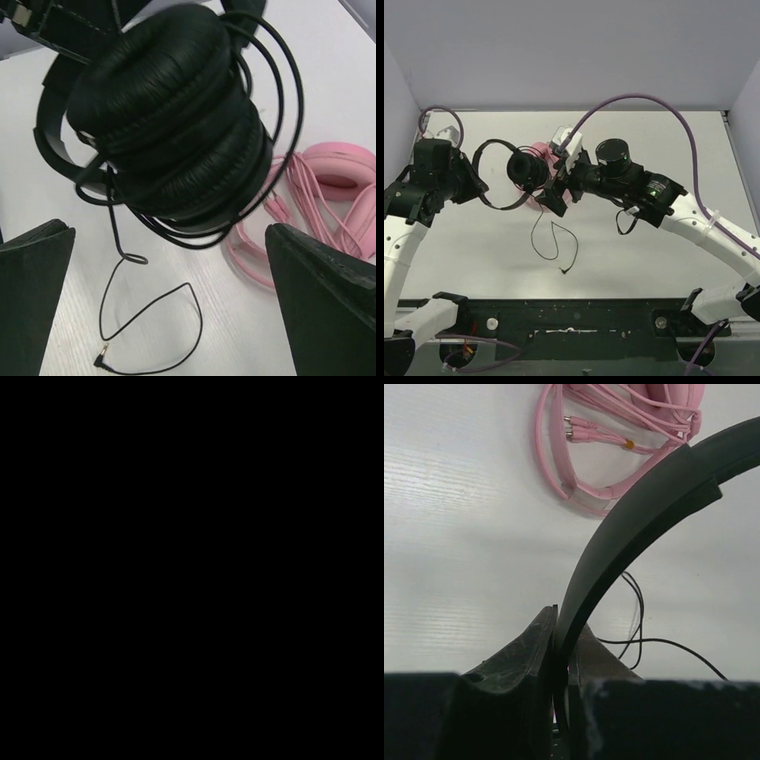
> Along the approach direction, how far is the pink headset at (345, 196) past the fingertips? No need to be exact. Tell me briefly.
Looks like 201 millimeters.
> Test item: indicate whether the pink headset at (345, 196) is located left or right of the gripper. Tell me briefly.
right
